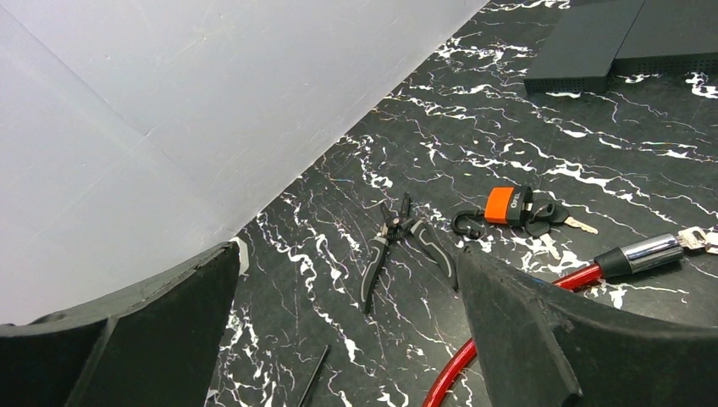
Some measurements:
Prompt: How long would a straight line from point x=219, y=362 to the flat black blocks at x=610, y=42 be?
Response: They're about 671 mm apart.

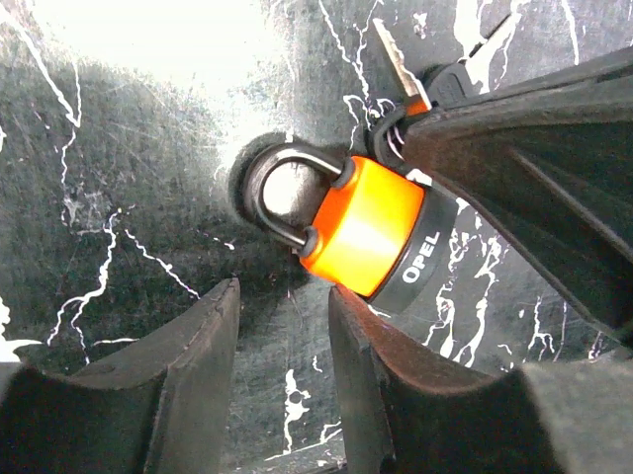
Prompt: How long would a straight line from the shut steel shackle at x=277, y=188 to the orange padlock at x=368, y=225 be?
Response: They're about 33 mm apart.

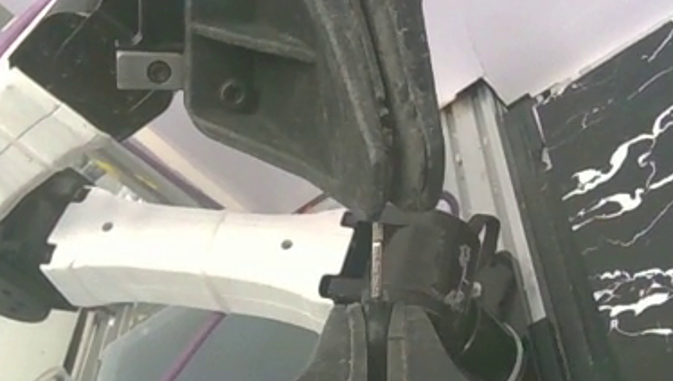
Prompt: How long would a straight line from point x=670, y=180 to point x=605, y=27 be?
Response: They're about 233 mm apart.

